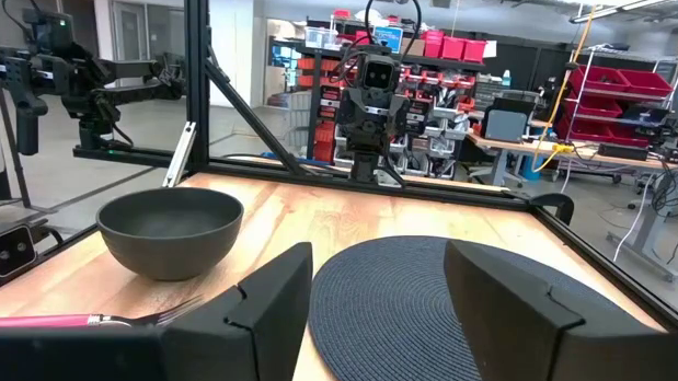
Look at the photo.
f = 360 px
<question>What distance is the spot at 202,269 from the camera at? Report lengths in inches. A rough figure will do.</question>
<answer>15</answer>
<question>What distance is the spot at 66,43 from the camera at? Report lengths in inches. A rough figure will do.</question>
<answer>29</answer>
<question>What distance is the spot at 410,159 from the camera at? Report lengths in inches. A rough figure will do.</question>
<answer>94</answer>
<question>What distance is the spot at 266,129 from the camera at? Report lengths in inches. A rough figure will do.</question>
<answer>29</answer>
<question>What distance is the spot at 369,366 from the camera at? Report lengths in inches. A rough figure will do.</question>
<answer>12</answer>
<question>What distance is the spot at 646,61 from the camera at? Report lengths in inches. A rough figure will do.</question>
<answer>165</answer>
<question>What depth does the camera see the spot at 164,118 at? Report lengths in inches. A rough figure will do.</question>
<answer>166</answer>
